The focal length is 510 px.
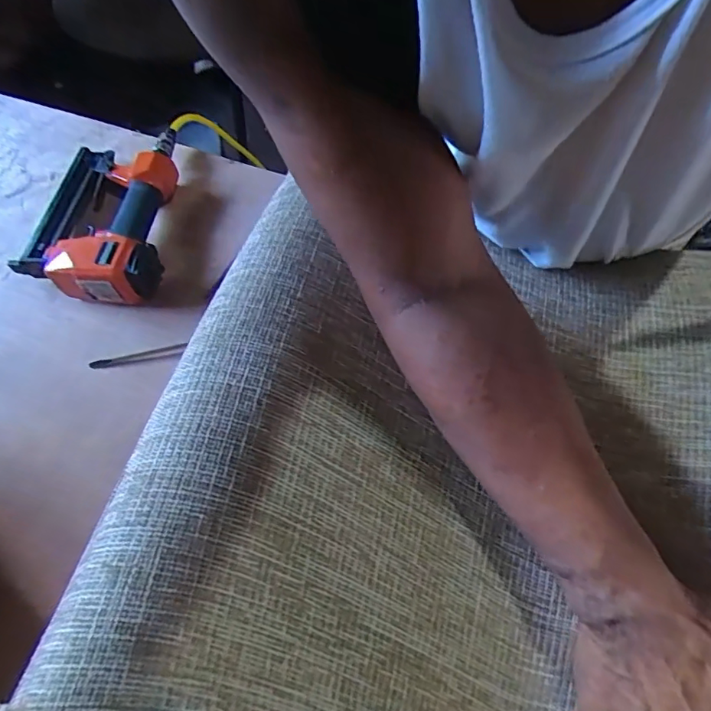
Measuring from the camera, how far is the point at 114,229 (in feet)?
1.85

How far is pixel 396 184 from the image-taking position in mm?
278

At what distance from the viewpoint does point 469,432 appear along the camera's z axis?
1.018ft

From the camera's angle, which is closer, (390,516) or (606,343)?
(390,516)

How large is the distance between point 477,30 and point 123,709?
13.22 inches

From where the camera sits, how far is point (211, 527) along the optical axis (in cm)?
27.5

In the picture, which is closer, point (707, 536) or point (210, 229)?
point (707, 536)

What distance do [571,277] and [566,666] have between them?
0.30 m

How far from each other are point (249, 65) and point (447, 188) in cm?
12.3

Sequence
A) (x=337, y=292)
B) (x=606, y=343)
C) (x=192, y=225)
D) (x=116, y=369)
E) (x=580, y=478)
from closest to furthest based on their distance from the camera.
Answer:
(x=580, y=478), (x=337, y=292), (x=606, y=343), (x=116, y=369), (x=192, y=225)

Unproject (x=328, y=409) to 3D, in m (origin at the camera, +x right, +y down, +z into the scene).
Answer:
(-0.017, 0.035, 0.330)

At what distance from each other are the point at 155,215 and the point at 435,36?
0.47 m

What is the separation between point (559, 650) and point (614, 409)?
0.559 feet

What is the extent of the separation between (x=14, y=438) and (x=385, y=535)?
398mm

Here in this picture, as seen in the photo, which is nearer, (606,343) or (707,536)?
(707,536)

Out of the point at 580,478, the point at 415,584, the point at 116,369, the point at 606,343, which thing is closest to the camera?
the point at 580,478

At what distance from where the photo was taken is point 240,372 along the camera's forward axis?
1.035 ft

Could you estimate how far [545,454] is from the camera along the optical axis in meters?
0.30

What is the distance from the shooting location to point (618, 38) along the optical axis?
209 millimetres

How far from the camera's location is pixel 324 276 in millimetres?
366

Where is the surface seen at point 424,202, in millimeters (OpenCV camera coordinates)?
(39, -86, 289)

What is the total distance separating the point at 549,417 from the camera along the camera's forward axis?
301 mm

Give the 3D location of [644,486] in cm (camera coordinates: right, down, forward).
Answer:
(20.1, 9.1, 35.7)
